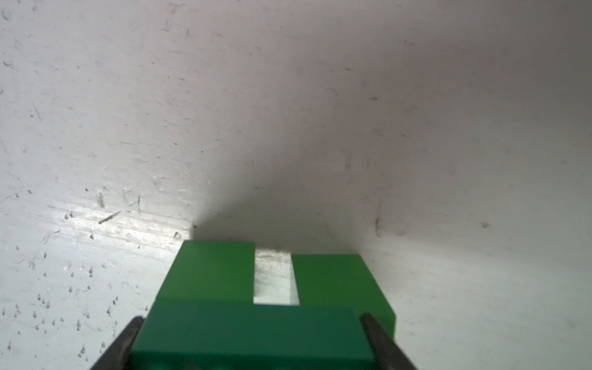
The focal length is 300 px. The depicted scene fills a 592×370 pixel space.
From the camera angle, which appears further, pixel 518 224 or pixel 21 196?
pixel 518 224

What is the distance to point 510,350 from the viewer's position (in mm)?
169

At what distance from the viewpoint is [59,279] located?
0.429ft

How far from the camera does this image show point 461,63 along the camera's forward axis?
4.99 inches

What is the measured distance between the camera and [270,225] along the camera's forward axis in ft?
0.45

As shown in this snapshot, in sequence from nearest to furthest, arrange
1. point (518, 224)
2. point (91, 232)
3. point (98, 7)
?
point (98, 7), point (91, 232), point (518, 224)

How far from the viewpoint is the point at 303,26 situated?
4.50 inches

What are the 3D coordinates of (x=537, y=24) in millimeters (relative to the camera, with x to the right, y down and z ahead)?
(92, -58, 126)

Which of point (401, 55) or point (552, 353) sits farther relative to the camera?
point (552, 353)

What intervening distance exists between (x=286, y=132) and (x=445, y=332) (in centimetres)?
11.9

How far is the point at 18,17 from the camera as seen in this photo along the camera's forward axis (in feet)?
0.32

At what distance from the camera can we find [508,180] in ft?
0.47

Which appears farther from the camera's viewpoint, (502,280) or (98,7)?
(502,280)

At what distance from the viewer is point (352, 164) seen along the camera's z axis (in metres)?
0.13

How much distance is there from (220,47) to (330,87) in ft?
0.15

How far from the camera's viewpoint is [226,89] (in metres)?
0.12

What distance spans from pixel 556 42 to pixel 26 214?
230 mm

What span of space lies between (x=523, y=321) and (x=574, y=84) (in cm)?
10.2

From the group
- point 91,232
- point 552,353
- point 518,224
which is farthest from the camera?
point 552,353

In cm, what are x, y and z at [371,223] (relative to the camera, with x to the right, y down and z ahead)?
(3.2, 1.5, 14.2)

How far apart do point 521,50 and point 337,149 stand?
0.08m

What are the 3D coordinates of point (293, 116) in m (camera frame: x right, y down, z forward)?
(-0.002, -0.027, 0.124)

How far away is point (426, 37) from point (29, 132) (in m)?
0.17
